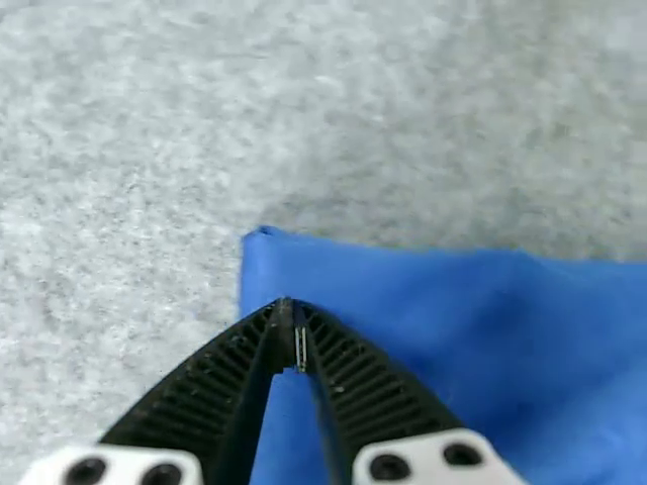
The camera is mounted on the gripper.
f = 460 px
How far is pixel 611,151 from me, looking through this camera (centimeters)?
14.1 cm.
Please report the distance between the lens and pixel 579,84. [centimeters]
Looks like 13.6 cm.
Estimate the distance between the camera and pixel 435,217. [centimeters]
Estimated at 14.2 cm.
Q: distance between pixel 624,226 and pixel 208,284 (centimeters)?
The distance is about 13.2 cm.
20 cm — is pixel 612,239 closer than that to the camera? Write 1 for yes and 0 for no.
1
